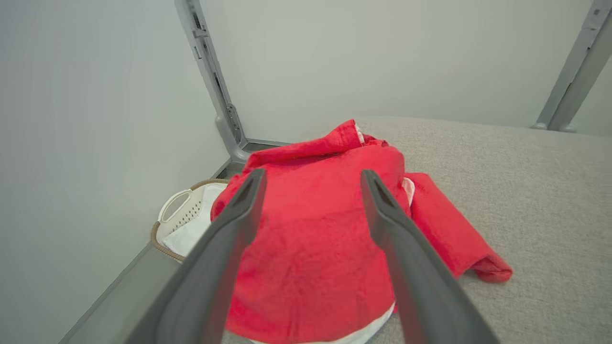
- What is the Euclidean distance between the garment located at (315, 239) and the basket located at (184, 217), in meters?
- roughly 0.590 meters
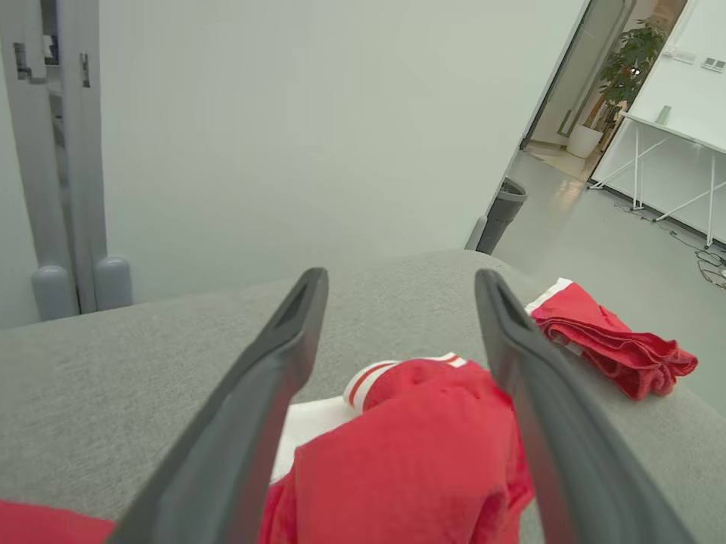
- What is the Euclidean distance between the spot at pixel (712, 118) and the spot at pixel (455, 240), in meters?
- roughly 3.197 meters
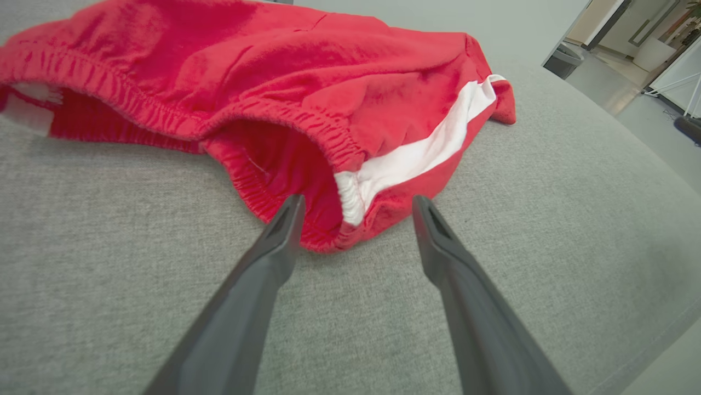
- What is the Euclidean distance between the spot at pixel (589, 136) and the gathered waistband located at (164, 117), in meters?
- roughly 0.434 meters
